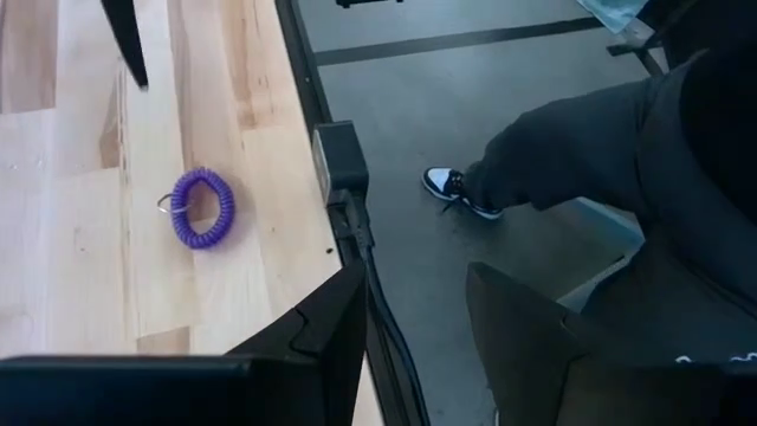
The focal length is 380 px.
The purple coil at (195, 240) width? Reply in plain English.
In reality, the purple coil at (195, 240) is 4.1 cm wide.
